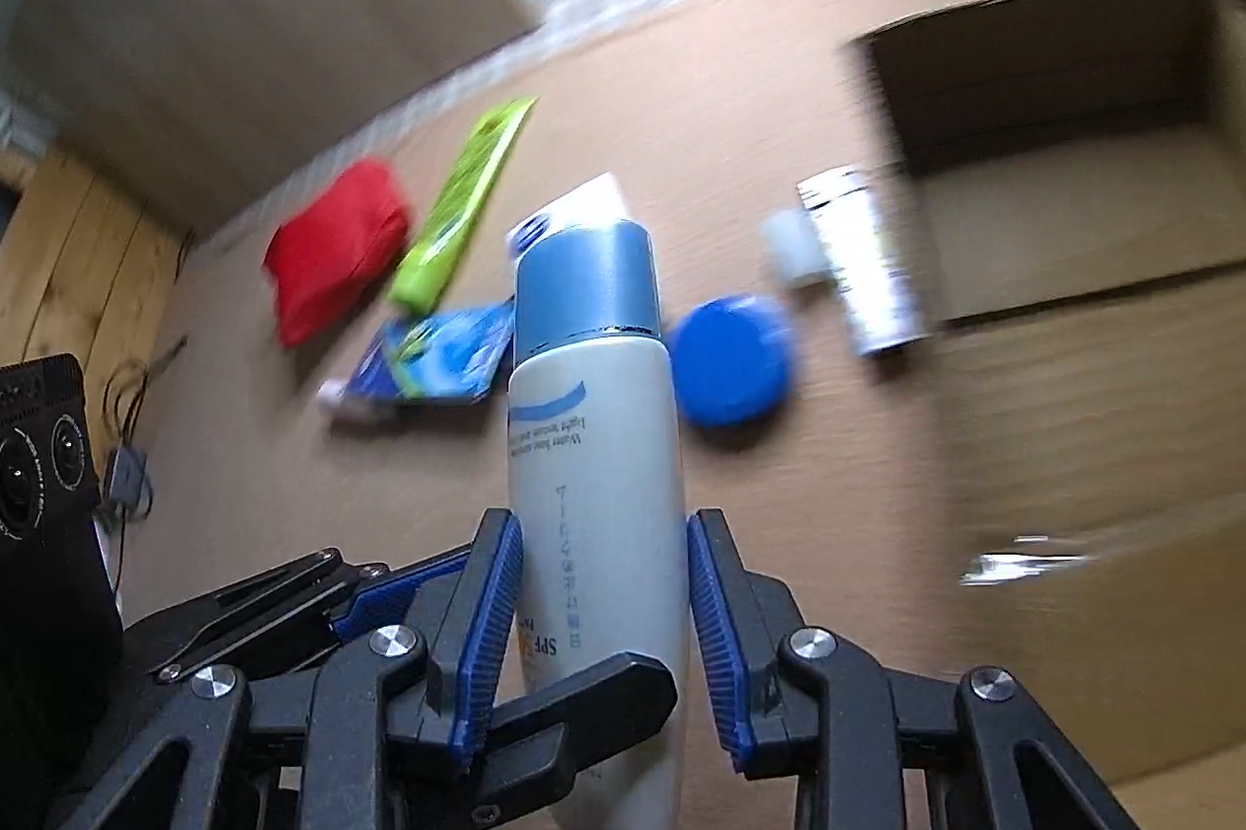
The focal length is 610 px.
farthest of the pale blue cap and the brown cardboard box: The brown cardboard box
